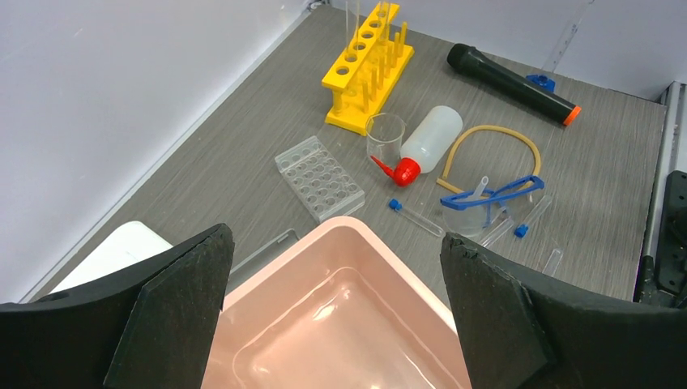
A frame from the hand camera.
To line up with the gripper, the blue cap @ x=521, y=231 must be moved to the left in this image.
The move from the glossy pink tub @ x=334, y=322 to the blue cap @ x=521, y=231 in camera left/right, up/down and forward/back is 258 millimetres right, 110 millimetres up and 42 millimetres forward.
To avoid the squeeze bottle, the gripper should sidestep left.
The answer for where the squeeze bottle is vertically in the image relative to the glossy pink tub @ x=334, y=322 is up.
